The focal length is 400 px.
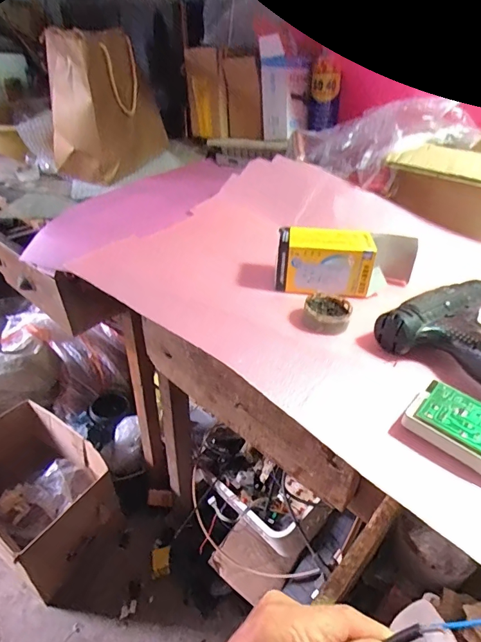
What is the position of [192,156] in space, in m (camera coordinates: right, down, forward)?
(-0.122, -0.418, 1.022)

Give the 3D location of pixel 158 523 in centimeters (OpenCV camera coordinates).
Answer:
(-22.1, 54.7, 108.2)

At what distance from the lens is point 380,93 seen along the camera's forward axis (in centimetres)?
84.9

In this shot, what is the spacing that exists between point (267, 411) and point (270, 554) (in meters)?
0.507

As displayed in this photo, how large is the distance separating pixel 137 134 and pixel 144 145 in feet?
0.130

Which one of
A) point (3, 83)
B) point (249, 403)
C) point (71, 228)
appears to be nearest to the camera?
point (249, 403)

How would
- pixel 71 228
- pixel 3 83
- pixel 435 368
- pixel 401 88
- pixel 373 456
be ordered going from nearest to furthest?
pixel 373 456 → pixel 435 368 → pixel 71 228 → pixel 401 88 → pixel 3 83

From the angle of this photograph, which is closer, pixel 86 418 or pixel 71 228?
pixel 71 228

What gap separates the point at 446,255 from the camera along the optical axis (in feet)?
1.876

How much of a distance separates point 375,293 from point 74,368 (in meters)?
1.039

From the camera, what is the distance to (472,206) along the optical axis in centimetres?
60.7

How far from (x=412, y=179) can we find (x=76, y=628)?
114.0 cm

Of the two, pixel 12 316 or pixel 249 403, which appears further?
pixel 12 316

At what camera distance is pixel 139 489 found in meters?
1.110

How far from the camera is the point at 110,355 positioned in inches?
50.41

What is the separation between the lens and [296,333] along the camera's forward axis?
0.452 m

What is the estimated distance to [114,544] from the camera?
42.53 inches

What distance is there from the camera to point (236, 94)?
37.64 inches

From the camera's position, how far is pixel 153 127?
3.410ft

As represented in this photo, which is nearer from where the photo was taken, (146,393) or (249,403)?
(249,403)

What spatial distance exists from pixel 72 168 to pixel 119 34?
0.282 m

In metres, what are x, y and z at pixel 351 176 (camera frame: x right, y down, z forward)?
(0.182, -0.237, 0.660)

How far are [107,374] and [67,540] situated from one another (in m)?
0.528
